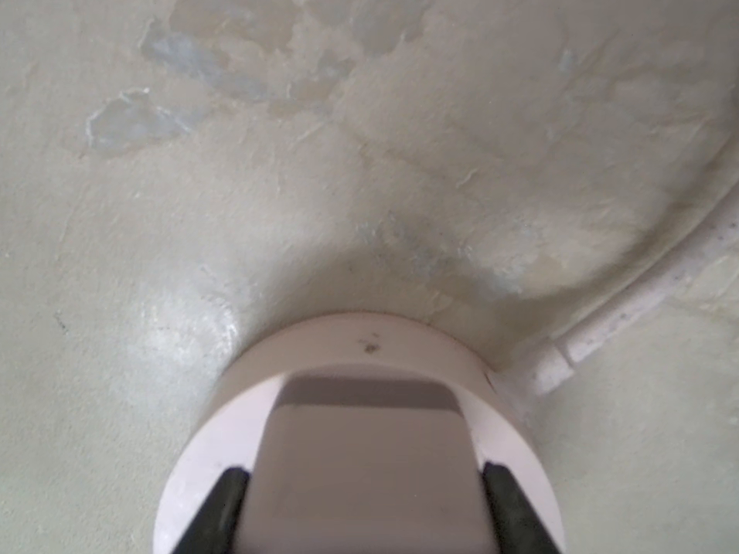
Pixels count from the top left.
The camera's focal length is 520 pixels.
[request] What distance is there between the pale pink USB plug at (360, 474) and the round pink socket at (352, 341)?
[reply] They're about 4.7 cm apart.
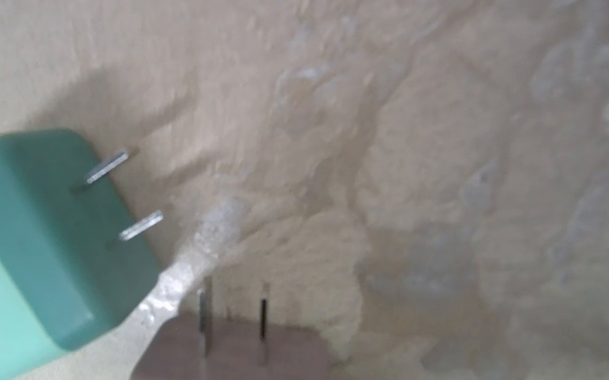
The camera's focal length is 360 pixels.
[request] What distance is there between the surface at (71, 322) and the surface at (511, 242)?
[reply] They're about 9.0 cm apart.
